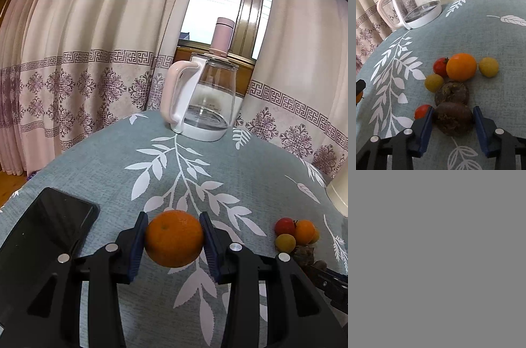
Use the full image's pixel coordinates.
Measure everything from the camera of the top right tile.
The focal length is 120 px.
**Tell me how far it is between the worktop located at (x=512, y=68) and point (x=400, y=152). (Unit: centimeters) Tell me briefly.**
From the worktop located at (x=512, y=68) to point (x=400, y=152) it is 15.3 centimetres.

**Tell me whether the tomato located at (x=441, y=67) is closer to the camera than the dark wrinkled fruit located at (x=454, y=118).**
No

**What distance is the orange located at (x=461, y=66) from the camera at in centimeters? Tell me briefly.**
The orange located at (x=461, y=66) has a depth from the camera of 13.5 centimetres.

**Estimate how far from the lens the worktop located at (x=512, y=68) is. (Unit: centimeters) Tell me briefly.**
The distance from the camera to the worktop located at (x=512, y=68) is 13.3 centimetres.

**point (x=502, y=142) vs point (x=525, y=35), which is further away
Tell me briefly.**
Out of point (x=502, y=142) and point (x=525, y=35), the one further from the camera is point (x=525, y=35).

**Depth reading at point (x=415, y=63) in centimeters? Tell me briefly.**
The z-distance from the camera to point (x=415, y=63) is 22.5 centimetres.

